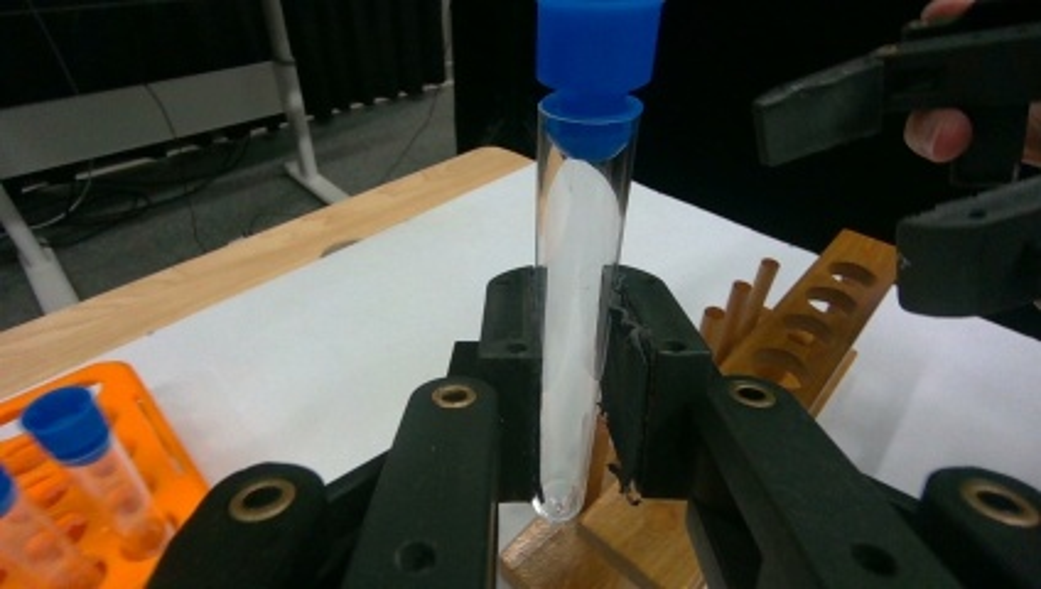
[INFO] viewer distance to the blue-capped test tube seen at (597, 33): 0.054 m
[INFO] object length the blue cap seen at (62, 420): 0.022 m
[INFO] estimated 3D distance, the blue cap seen at (62, 420) to the blue-capped test tube seen at (597, 33): 0.169 m
